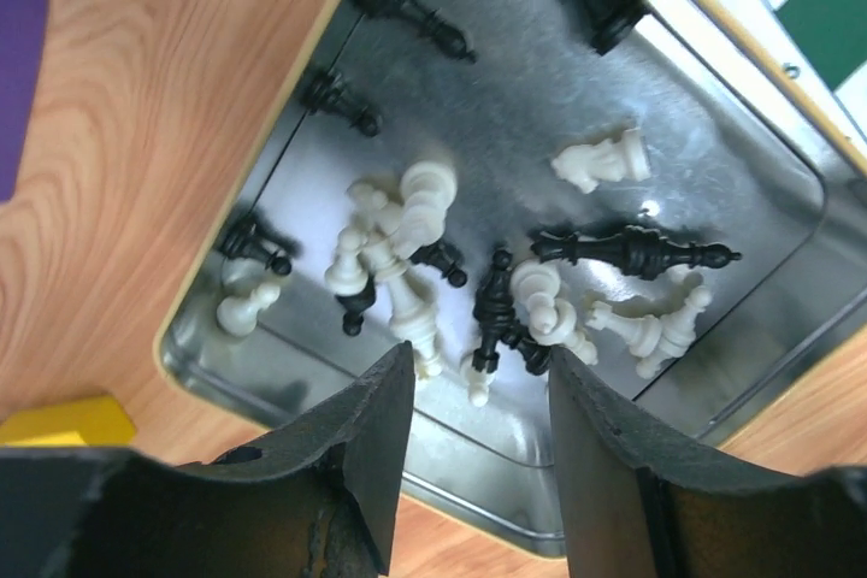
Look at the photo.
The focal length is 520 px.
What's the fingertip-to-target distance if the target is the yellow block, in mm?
about 194 mm

